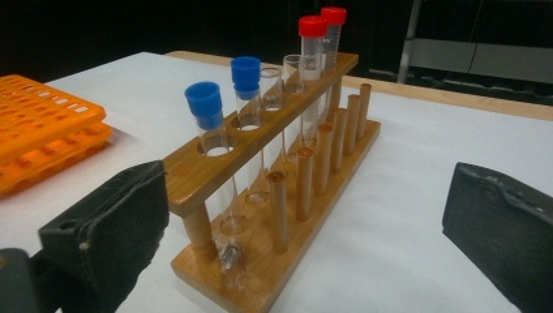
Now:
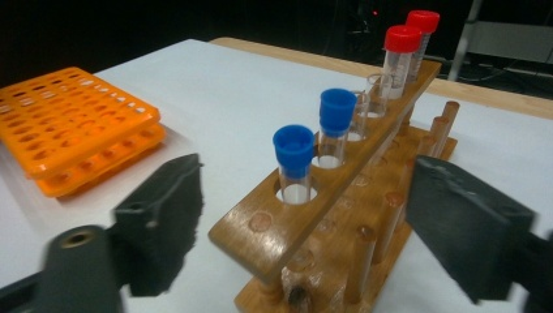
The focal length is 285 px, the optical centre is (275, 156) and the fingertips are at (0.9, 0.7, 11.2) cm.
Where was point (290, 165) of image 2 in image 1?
[200, 113]
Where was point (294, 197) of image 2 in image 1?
[213, 153]
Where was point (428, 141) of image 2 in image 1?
[341, 112]
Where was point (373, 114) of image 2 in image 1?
[292, 91]
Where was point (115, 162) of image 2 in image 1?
[56, 159]
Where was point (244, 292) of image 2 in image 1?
[180, 256]
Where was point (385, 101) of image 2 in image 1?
[302, 80]
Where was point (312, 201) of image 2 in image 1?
[228, 153]
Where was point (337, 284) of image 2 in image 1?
[267, 241]
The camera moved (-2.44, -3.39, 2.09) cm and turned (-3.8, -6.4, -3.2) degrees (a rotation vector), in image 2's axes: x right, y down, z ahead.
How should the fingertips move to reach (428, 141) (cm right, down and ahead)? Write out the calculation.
In image 1: (341, 112)
Lens distortion: small
With the camera's turn undone = (341, 112) rotated by (3.8, 6.4, 3.2) degrees = (380, 95)
Parallax in x = 380 - 428 = -48 px
Pixels from centre = 380 - 275 = 105 px
Depth = (focal length · move right - pixels from centre · move ahead) / parallax = (285 · (-2.44) - 105 · 2.09) / (-48) = (-695.4 - 219.45) / (-48) = -914.85 / (-48) = 19.1 cm
Right of the camera = (x - centre x) · depth / focal length = (428 - 275) · 19.1 / 285 = 10.3 cm
Down from the camera = (y - centre y) · depth / focal length = (141 - 156) · 19.1 / 285 = -1.0 cm
From the fingertips = (right, down, depth) - fingertips = (10.3, -1.0, 19.1) - (0.9, 0.7, 11.2) = (9.4, -1.7, 7.9) cm
Between the fingers? no
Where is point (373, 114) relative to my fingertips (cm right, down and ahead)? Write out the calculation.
In image 1: (292, 91)
Lens distortion: small
With the camera's turn undone = (292, 91) rotated by (3.8, 6.4, 3.2) degrees = (329, 72)
Parallax in x = 329 - 373 = -44 px
Pixels from centre = 329 - 275 = 54 px
Depth = (focal length · move right - pixels from centre · move ahead) / parallax = (285 · (-2.44) - 54 · 2.09) / (-44) = (-695.4 - 112.86) / (-44) = -808.26 / (-44) = 18.4 cm
Right of the camera = (x - centre x) · depth / focal length = (373 - 275) · 18.4 / 285 = 6.3 cm
Down from the camera = (y - centre y) · depth / focal length = (114 - 156) · 18.4 / 285 = -2.7 cm
From the fingertips = (right, down, depth) - fingertips = (6.3, -2.7, 18.4) - (0.9, 0.7, 11.2) = (5.4, -3.4, 7.2) cm
Between the fingers? no
